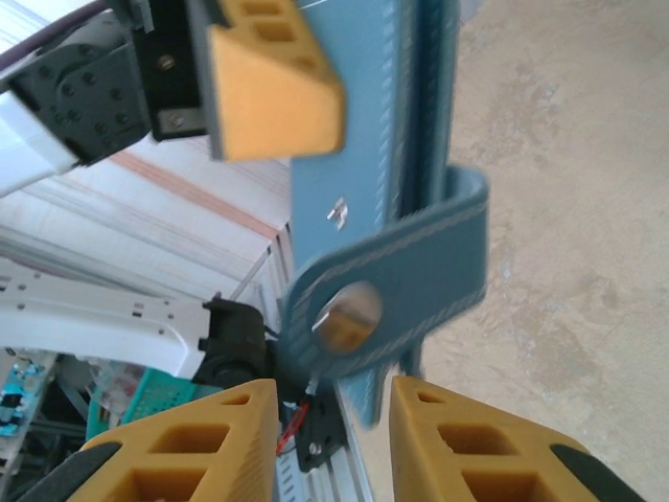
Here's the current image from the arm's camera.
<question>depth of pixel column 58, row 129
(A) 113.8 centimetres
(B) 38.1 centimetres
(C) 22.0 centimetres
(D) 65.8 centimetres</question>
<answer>C</answer>
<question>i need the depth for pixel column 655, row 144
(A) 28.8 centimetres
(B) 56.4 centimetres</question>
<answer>A</answer>
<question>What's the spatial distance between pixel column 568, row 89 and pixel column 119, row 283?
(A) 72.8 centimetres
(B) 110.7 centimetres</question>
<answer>A</answer>
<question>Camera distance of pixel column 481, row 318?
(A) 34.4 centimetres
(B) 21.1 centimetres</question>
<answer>A</answer>
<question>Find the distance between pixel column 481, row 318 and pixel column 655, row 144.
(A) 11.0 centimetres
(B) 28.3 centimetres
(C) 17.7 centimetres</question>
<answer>C</answer>
